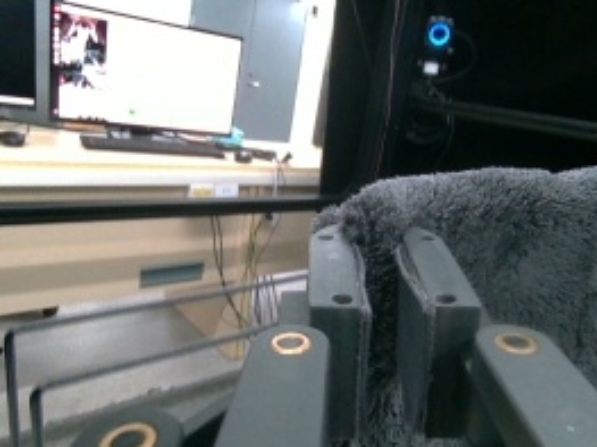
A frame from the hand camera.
- How far away from the viewer does the surface at column 112, row 223 sit (centimeters)?
- 141 centimeters
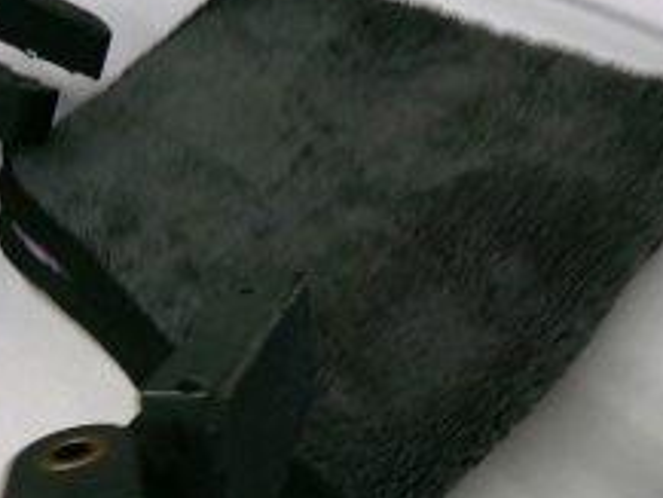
- How far away from the viewer does the surface at column 96, row 303 sit (centimeters)?
- 20 centimeters
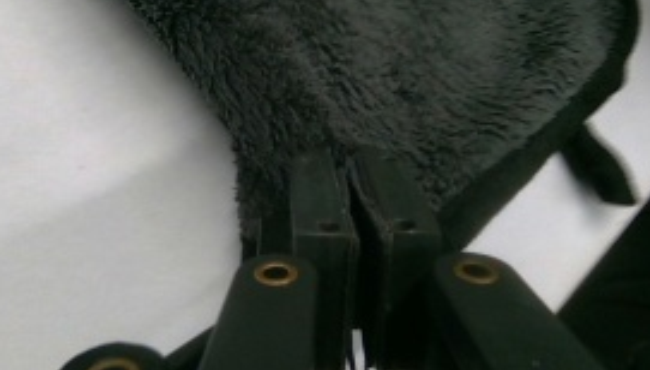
- How far away from the viewer does the surface at column 89, row 193 sit (centimeters)?
- 11 centimeters
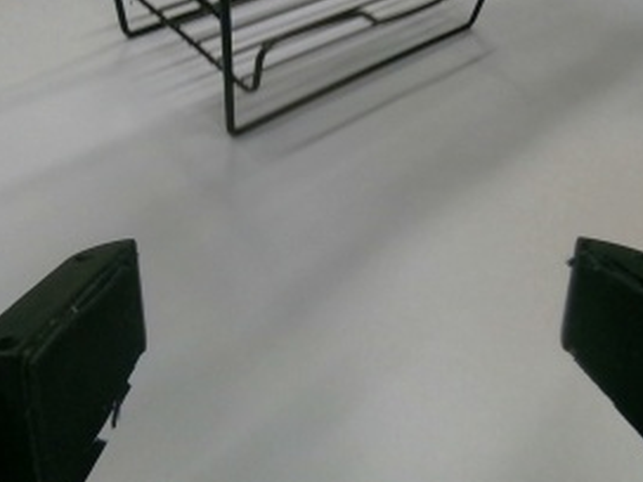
- How far away from the viewer does the surface at column 367, row 171 sit (centimeters)?
- 25 centimeters
